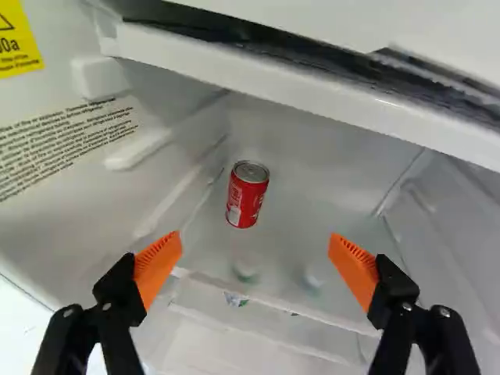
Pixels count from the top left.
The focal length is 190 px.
The longest measurement of the red can is around 0.111 metres.
The red can is approximately 0.054 metres in width.
Seen from the camera, the white ledge lies at a depth of 0.089 metres.
The estimated depth of the red can from the camera is 0.270 metres.
